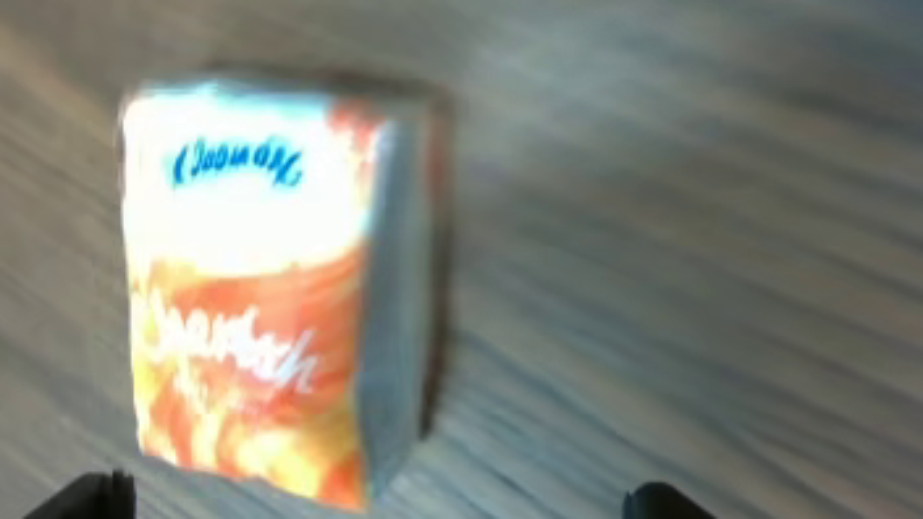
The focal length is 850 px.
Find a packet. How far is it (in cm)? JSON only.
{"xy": [276, 176], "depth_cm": 13.6}
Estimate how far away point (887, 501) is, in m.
0.144
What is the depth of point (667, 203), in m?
0.145
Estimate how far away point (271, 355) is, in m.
0.142
